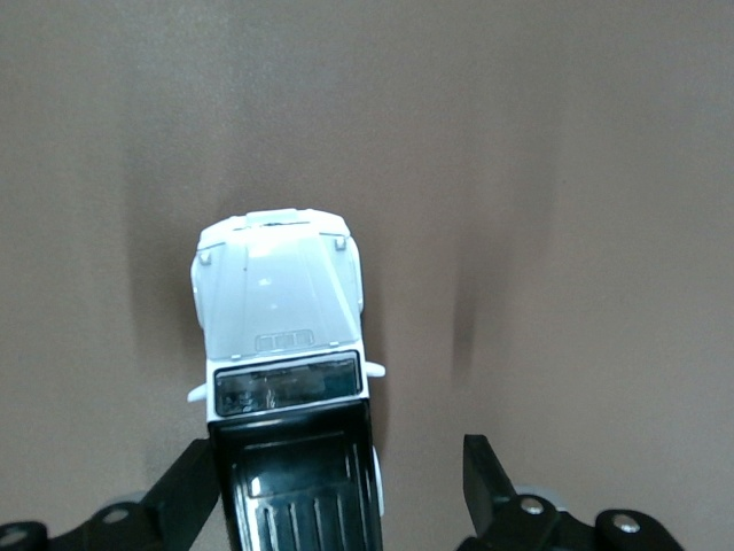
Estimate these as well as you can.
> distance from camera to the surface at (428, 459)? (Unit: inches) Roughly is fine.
7 inches, roughly.
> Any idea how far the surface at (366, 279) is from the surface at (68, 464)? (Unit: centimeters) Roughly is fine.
I'd say 13 centimeters.
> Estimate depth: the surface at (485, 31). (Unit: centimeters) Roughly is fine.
15 centimeters, roughly.
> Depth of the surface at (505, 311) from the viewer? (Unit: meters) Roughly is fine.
The camera is 0.18 meters from the surface at (505, 311).
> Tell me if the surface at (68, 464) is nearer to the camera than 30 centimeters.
yep
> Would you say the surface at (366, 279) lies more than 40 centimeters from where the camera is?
nope
